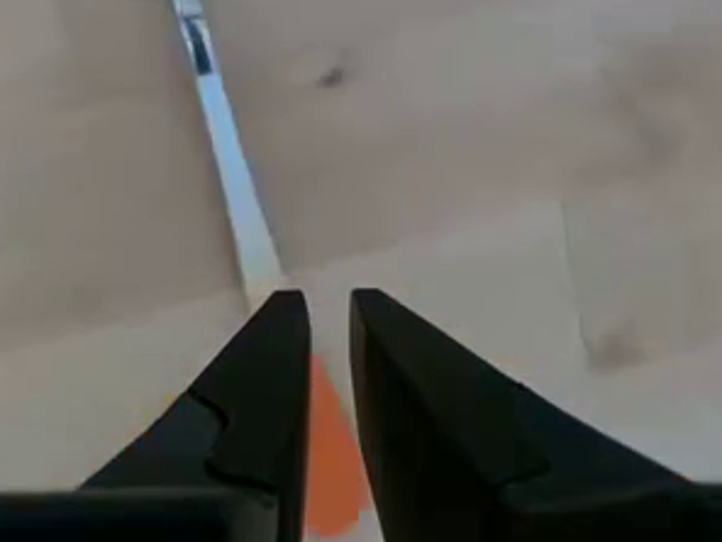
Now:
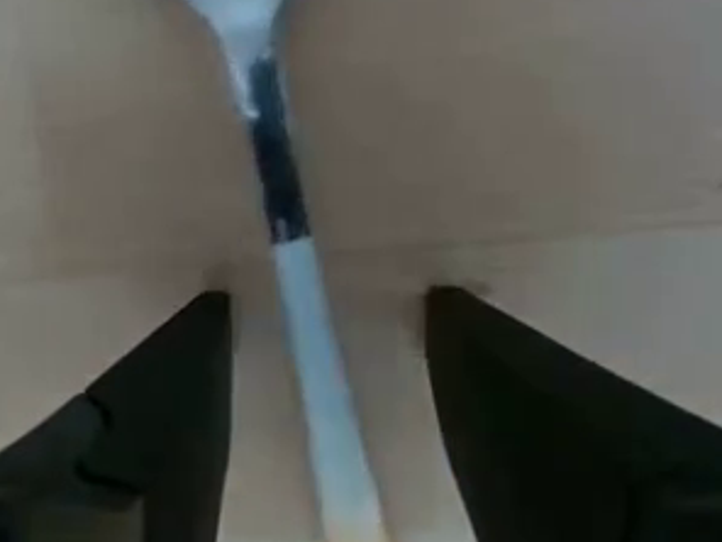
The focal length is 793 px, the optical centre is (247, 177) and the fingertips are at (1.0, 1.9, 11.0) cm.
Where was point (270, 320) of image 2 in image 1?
[197, 124]
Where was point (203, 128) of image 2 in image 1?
[150, 13]
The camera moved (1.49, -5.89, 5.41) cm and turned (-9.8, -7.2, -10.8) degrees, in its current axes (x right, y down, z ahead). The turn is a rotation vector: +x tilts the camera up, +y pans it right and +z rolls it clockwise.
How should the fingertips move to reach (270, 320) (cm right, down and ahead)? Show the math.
Same point in image 1: (197, 124)
Lens distortion: small
With the camera's turn undone = (197, 124) rotated by (9.8, 7.2, 10.8) degrees = (321, -14)
Parallax in y = -14 - 320 = -334 px
Pixels from centre = -14 - 177 = -191 px
Depth = (focal length * move down - pixels from centre * move ahead) / parallax = (793 * (-5.89) - (-191) * 5.41) / (-334) = (-4670.77 - (-1033.31)) / (-334) = -3637.46 / (-334) = 10.9 cm
Right of the camera = (x - centre x) * depth / focal length = (270 - 247) * 10.9 / 793 = 0.3 cm
Down from the camera = (y - centre y) * depth / focal length = (320 - 177) * 10.9 / 793 = 2.0 cm
From the fingertips = (right, down, depth) - fingertips = (0.3, 2.0, 10.9) - (1.0, 1.9, 11.0) = (-0.7, 0.1, -0.1) cm
If I closed now, would that point be between the fingertips? yes
